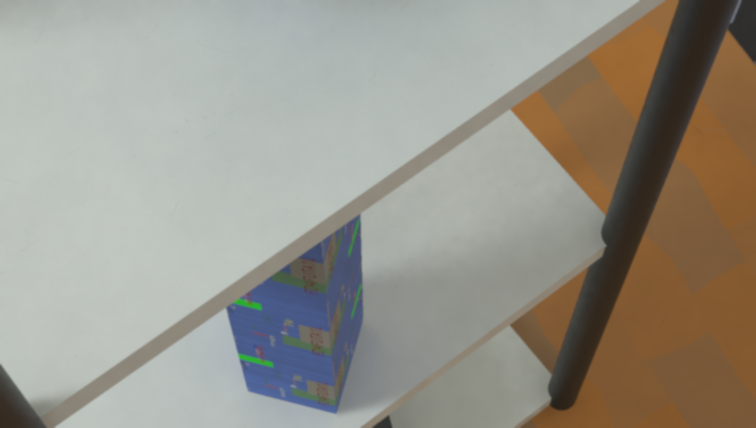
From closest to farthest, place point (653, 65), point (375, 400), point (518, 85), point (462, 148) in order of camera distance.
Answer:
point (518, 85) → point (375, 400) → point (462, 148) → point (653, 65)

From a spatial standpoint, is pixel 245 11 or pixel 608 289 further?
pixel 608 289

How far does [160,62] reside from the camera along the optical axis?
0.459m

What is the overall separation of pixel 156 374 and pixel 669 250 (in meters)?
0.407

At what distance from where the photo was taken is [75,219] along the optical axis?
1.440ft

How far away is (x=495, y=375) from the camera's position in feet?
3.005

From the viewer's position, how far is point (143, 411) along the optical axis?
0.662 m

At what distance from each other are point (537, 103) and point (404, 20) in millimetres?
547

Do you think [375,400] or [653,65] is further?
[653,65]

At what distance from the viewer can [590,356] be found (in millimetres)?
830

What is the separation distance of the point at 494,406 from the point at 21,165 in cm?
51.0

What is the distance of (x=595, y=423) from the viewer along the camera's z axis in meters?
0.918

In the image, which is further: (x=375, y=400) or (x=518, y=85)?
(x=375, y=400)

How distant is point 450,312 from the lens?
680mm

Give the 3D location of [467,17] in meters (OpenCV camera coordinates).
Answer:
(0.027, -0.059, 0.465)

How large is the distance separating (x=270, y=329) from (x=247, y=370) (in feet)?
0.207

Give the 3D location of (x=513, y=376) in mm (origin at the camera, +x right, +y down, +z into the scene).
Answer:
(80, 97, 916)

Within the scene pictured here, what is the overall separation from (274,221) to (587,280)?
1.085 ft

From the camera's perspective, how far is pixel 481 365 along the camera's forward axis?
919mm

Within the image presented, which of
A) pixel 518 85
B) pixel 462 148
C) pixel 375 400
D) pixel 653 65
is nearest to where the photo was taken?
pixel 518 85

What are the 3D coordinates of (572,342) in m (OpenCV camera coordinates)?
(0.103, 0.068, 0.815)

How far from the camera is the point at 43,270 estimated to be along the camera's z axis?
0.433m

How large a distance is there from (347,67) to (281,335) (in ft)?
0.506
